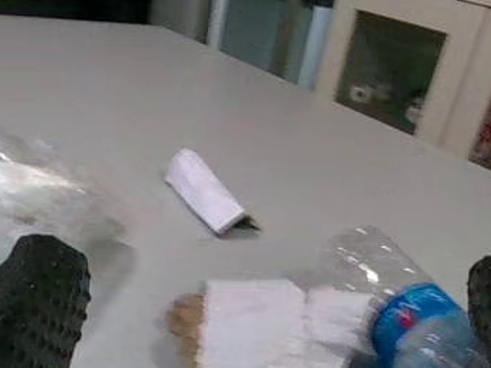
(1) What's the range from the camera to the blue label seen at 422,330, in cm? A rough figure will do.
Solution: 26 cm
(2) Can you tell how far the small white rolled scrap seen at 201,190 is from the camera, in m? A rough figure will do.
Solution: 0.43 m
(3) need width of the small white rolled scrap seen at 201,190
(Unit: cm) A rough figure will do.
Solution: 3 cm
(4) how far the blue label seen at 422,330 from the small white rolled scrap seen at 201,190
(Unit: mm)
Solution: 211 mm
